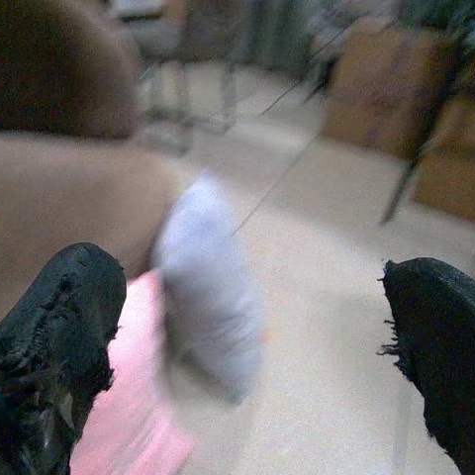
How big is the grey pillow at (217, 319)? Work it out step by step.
Physical size ≈ 39.7 cm
Endpoints: (180, 199), (242, 398)
Apparent size = √((242 − 180)² + (398 − 199)²) = 208 px
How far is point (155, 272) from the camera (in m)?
0.58
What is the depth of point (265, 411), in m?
0.77
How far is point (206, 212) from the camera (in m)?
0.67
